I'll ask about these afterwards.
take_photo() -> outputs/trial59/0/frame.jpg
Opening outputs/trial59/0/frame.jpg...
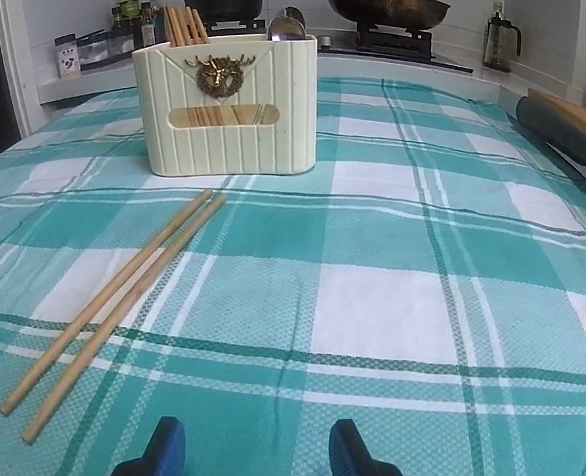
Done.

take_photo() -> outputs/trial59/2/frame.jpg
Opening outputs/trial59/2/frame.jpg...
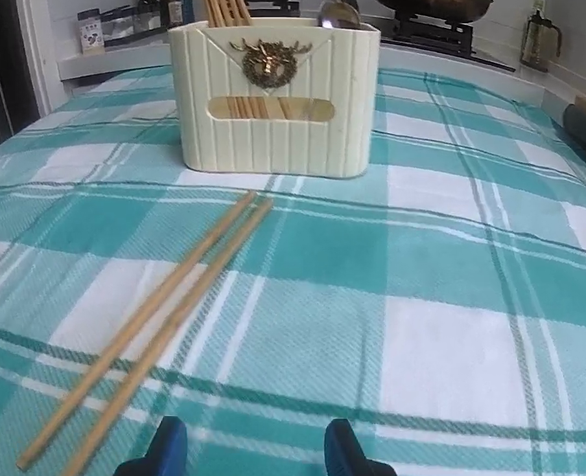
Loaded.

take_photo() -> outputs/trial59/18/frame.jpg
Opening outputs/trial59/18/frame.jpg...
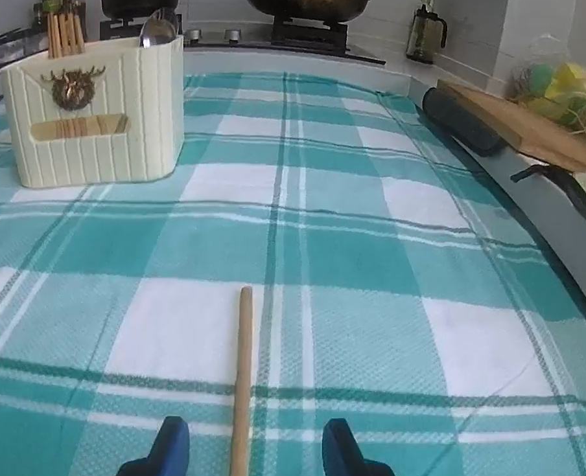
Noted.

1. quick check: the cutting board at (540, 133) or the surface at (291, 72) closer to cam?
The cutting board at (540, 133).
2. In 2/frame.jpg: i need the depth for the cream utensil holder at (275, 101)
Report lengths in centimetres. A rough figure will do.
29 cm.
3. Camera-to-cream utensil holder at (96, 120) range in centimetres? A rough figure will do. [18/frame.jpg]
30 cm.
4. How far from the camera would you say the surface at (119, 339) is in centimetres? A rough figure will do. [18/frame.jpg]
19 cm.
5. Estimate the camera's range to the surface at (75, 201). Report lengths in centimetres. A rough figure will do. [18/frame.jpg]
31 cm.
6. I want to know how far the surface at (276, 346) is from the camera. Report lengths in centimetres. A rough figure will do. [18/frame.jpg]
20 cm.
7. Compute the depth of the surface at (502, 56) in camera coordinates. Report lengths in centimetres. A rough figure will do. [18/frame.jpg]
77 cm.
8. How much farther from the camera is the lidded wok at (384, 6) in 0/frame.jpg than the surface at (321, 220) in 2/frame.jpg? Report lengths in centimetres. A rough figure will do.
54 cm.
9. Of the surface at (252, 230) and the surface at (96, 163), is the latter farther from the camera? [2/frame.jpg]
Yes.
